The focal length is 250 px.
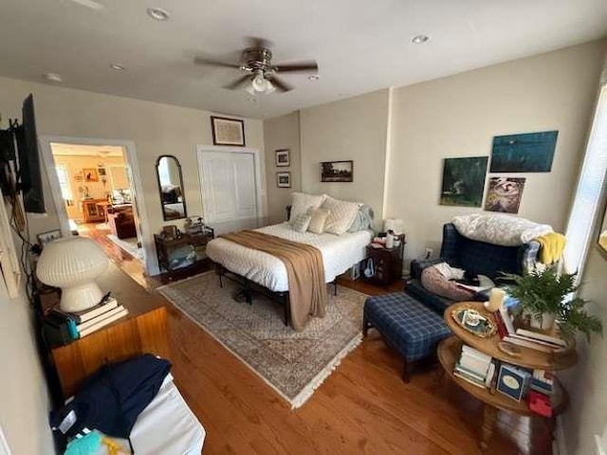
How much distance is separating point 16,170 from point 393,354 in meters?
2.75

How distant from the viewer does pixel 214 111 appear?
418cm

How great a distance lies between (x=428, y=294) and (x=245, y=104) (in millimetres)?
3574

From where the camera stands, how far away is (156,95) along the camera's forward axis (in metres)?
3.27

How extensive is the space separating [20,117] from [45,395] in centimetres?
316

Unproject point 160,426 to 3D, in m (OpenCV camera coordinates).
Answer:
(-0.62, 0.86, 1.08)

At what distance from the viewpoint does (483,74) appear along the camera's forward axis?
261 cm

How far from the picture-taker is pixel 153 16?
5.49ft

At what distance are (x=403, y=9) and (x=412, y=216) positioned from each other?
2.30m

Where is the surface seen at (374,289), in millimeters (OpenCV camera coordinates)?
(915, 805, 3242)

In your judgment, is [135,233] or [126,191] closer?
[135,233]

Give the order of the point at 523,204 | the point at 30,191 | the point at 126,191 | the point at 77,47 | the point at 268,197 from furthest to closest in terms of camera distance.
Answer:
the point at 126,191 > the point at 268,197 > the point at 523,204 > the point at 77,47 > the point at 30,191

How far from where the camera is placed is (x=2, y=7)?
5.00ft

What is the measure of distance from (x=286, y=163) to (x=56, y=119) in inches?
123

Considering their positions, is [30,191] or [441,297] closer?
[30,191]

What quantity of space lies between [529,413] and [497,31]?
8.40ft

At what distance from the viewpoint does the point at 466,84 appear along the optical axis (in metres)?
2.73

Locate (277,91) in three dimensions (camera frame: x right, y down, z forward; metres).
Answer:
(-0.30, -1.57, 2.88)

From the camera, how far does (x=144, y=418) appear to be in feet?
3.64

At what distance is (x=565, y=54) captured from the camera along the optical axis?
2199mm

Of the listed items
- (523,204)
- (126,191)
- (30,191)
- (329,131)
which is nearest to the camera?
(30,191)

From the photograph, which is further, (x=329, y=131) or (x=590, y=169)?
(x=329, y=131)

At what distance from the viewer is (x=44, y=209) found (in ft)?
4.01
